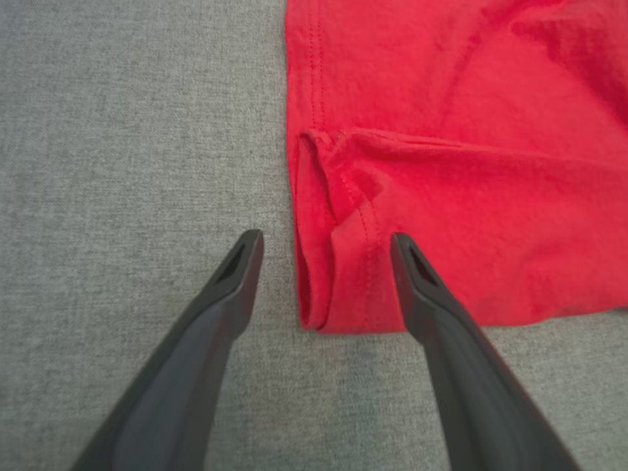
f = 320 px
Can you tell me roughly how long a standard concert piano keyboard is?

About 1.2 metres

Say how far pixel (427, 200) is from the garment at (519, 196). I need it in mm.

48

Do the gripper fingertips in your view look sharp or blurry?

Slightly blurry

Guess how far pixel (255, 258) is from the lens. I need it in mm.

96

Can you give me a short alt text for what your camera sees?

A folded red cloth lies on a grey woven surface in front of two dark gripper fingers.

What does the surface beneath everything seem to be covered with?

Grey woven fabric

